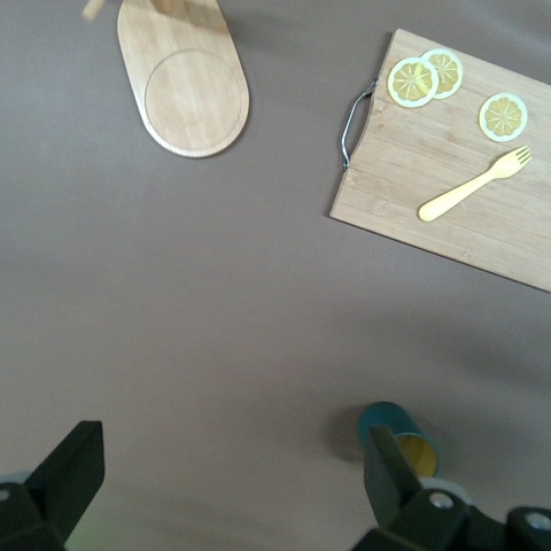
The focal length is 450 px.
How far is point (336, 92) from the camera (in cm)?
55.9
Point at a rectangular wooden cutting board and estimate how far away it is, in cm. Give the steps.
Pixel: (524, 229)
Edges: (451, 258), (516, 73)
Size in pixels = sqrt((516 - 451)^2 + (258 - 73)^2) = 196 px
Actual size ≈ 24.1 cm
Distance = focal length * actual size / size in pixels = 450 * 24.1 / 196 = 55.3 cm
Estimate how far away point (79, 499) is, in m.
0.132
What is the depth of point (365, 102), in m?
0.560
